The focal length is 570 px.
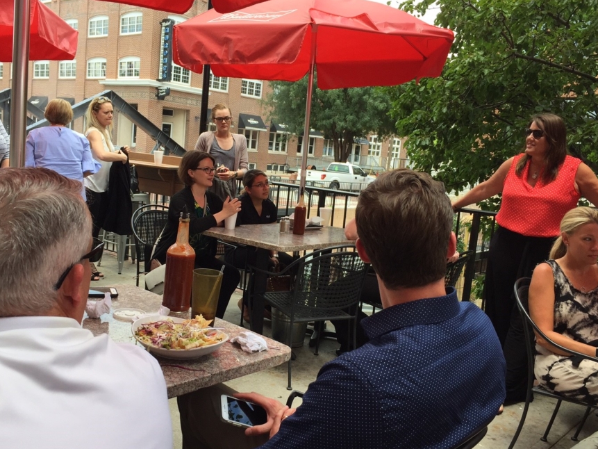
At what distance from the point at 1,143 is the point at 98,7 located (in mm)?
32938

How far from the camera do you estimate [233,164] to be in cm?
601

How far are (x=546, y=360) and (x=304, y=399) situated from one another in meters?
2.31

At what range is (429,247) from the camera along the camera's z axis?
4.40ft

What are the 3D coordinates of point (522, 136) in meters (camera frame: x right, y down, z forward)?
(2.63, -1.03, 6.83)

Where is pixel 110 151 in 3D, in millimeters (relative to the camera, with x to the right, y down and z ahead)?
(-1924, -749, 5775)

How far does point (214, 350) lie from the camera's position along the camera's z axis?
176 cm

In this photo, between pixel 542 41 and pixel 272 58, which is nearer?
pixel 272 58

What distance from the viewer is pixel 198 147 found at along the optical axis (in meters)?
5.88

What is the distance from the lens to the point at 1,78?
3802 cm

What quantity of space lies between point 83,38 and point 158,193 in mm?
30981

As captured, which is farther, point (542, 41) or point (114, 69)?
point (114, 69)

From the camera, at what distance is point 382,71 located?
5.54 m

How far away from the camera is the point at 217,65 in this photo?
20.3ft

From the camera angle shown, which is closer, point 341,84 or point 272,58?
point 272,58

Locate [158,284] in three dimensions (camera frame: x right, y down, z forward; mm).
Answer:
(-701, 299, 2808)

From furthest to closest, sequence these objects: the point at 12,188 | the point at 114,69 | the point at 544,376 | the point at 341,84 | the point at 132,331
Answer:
the point at 114,69
the point at 341,84
the point at 544,376
the point at 132,331
the point at 12,188

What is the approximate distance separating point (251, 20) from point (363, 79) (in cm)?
166

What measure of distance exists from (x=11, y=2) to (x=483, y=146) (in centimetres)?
551

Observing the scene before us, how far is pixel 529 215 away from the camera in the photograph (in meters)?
3.89

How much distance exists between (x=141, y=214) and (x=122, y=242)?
5.64 ft

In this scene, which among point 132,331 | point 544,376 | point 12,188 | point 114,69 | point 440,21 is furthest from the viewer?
point 114,69

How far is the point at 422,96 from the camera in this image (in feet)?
25.1
